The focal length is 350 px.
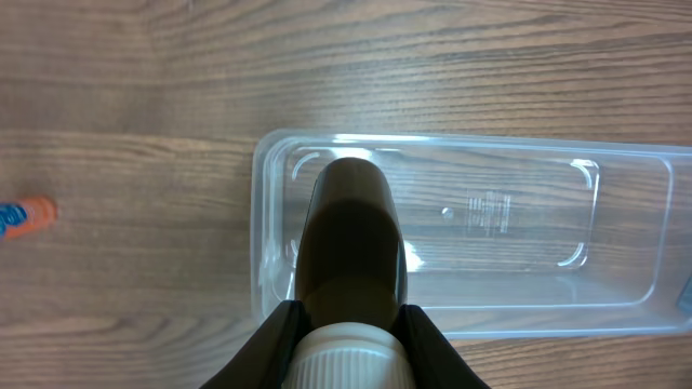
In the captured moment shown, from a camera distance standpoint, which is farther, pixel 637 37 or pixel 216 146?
pixel 637 37

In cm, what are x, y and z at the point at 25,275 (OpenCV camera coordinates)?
(-27.3, 6.7, 29.5)

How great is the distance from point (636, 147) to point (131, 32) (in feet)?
1.515

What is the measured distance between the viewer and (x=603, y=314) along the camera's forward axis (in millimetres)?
357

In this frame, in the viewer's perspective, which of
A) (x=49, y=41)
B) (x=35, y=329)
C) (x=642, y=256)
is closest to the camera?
(x=49, y=41)

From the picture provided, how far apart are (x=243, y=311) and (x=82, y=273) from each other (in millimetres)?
141

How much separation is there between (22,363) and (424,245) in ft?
1.215

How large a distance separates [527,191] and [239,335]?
299mm

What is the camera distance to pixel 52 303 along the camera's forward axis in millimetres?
300

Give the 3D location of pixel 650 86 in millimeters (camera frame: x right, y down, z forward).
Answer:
(285, -103, 328)

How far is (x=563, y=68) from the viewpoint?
0.317 meters

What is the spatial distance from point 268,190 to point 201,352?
163 millimetres

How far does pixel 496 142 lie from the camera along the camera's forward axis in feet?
1.050

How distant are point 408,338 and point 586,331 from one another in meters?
0.381

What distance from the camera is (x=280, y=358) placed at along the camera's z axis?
0.069 m

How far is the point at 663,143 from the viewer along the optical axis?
33.7 cm

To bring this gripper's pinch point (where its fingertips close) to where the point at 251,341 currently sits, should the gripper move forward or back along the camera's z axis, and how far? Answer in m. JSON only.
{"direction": "back", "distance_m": 0.026}

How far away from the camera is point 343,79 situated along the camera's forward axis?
11.78 inches

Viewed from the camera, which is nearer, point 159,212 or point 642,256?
point 159,212

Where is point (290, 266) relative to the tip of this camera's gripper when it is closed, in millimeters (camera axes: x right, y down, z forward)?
(-51, 30, 222)

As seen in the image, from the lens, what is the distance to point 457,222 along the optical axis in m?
0.327

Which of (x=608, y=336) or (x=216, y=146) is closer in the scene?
(x=216, y=146)

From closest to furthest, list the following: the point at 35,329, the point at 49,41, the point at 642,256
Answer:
the point at 49,41 → the point at 35,329 → the point at 642,256

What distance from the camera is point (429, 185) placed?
0.319 metres

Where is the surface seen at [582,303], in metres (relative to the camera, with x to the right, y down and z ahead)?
(0.238, 0.109, 0.353)

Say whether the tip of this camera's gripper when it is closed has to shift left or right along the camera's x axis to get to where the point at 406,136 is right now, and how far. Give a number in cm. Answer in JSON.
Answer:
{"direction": "right", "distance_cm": 5.3}

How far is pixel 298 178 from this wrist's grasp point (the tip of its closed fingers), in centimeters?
22.1
